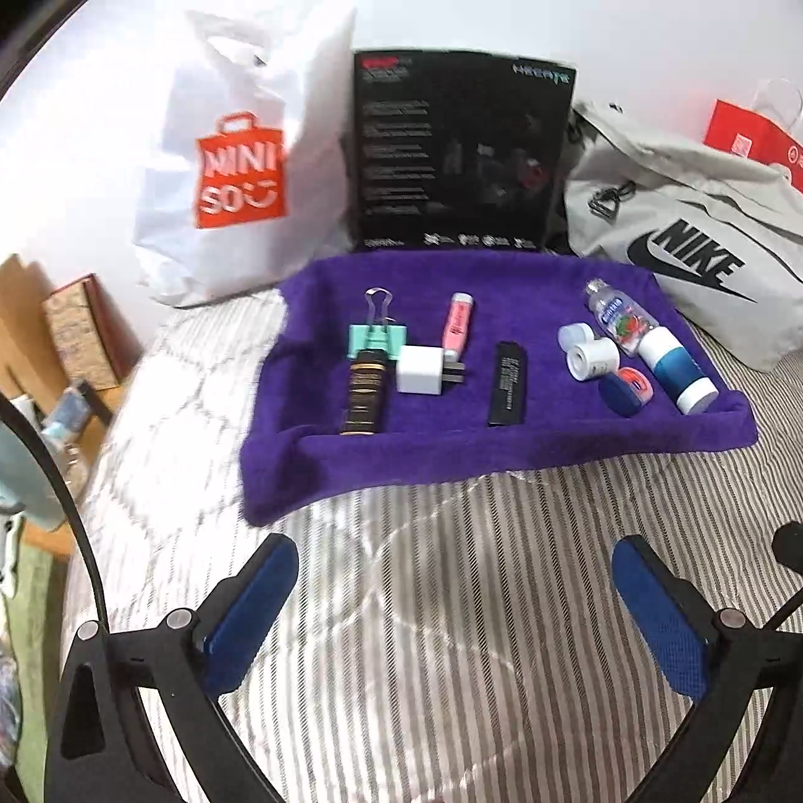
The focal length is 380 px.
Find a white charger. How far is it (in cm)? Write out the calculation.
Location: (422, 368)
Opposite edges: (396, 368), (463, 373)
Apparent size = √((463 - 396)² + (373 - 368)²) = 67 px
True size ≈ 4.6 cm
Distance from the camera = focal length · true size / apparent size = 380 · 4.6 / 67 = 26.1 cm
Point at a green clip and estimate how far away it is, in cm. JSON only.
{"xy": [378, 337], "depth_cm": 27.3}
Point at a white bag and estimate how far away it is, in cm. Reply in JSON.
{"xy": [239, 161], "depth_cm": 21.3}
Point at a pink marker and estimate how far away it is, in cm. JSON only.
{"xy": [457, 325], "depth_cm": 29.2}
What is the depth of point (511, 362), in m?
0.27
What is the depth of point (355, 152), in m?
0.28
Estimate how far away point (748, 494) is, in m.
0.23
